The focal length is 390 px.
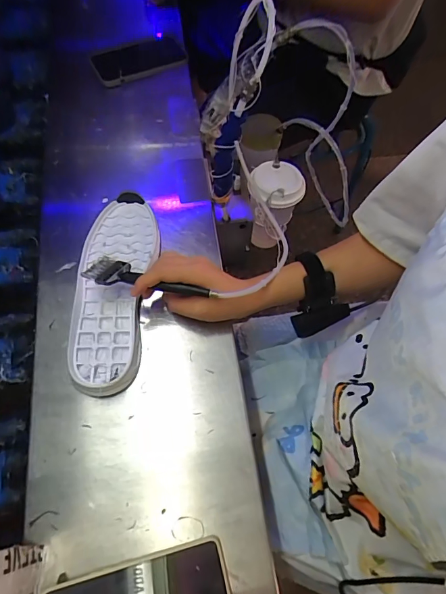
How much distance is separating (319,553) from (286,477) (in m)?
0.089

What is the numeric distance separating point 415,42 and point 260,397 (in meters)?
0.872

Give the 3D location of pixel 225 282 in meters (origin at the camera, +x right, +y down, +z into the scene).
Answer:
(0.003, -0.017, 0.459)

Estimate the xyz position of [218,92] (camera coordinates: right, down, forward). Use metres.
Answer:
(-0.006, -0.296, 0.570)

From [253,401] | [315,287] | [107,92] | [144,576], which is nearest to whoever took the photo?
[144,576]

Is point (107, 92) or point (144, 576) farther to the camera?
point (107, 92)

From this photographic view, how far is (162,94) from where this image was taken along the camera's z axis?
0.742 m

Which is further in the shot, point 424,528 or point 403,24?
point 403,24

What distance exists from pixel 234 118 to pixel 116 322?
278 mm

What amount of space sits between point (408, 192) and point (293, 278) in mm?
152

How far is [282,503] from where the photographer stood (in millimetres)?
494

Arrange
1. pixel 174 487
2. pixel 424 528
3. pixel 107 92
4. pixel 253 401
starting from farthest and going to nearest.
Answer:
pixel 107 92 → pixel 253 401 → pixel 174 487 → pixel 424 528

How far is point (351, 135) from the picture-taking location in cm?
104.2

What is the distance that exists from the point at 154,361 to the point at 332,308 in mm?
230

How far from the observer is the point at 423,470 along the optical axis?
0.825 ft

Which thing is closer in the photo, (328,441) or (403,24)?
(328,441)

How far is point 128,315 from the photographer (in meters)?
0.487

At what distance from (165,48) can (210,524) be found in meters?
0.793

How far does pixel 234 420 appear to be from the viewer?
1.472ft

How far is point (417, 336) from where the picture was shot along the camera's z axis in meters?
0.283

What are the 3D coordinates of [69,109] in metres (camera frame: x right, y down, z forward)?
(-0.269, -0.329, 0.689)

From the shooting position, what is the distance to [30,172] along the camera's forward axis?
630 millimetres

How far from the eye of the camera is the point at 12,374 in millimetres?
497
